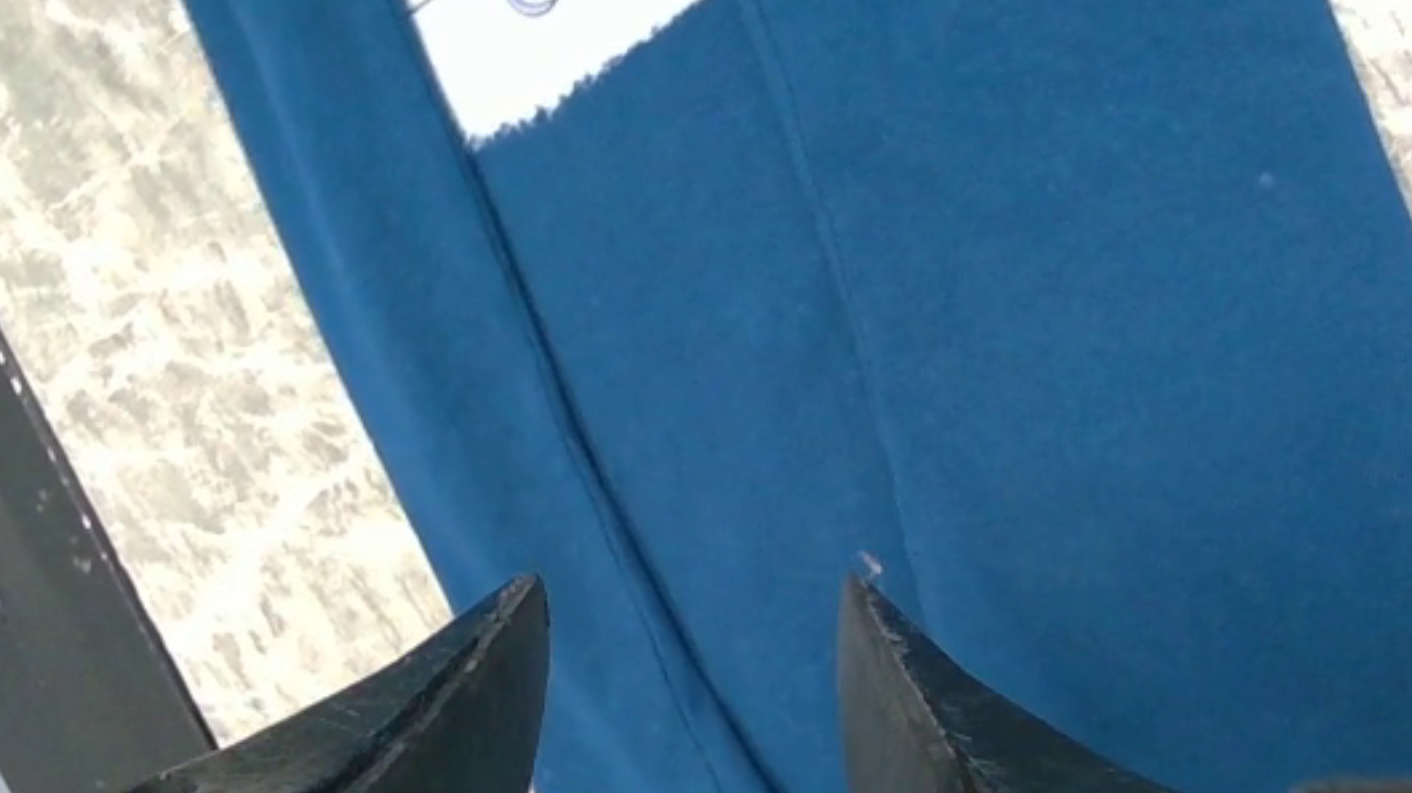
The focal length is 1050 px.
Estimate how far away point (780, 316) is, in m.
0.24
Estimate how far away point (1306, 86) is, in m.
0.19
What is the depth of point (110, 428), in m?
0.35
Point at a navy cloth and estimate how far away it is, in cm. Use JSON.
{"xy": [975, 265], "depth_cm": 22.3}
